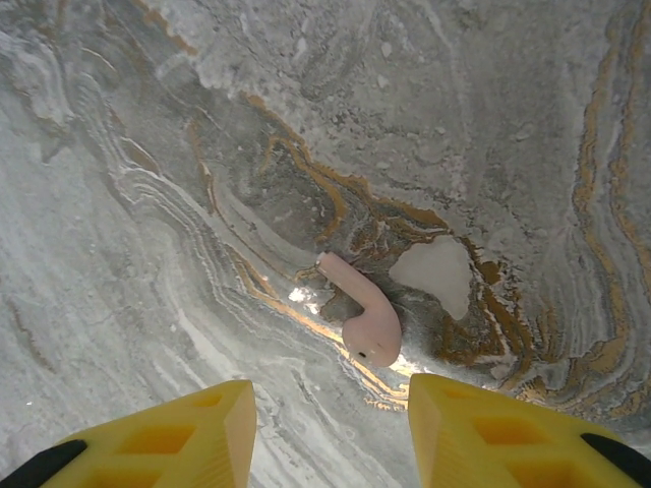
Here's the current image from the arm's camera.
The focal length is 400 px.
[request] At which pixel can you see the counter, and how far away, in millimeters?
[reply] (x=122, y=203), 129 mm
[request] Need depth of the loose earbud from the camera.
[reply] approximately 101 mm
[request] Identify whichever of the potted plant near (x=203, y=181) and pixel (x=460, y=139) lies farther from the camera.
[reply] no potted plant in view
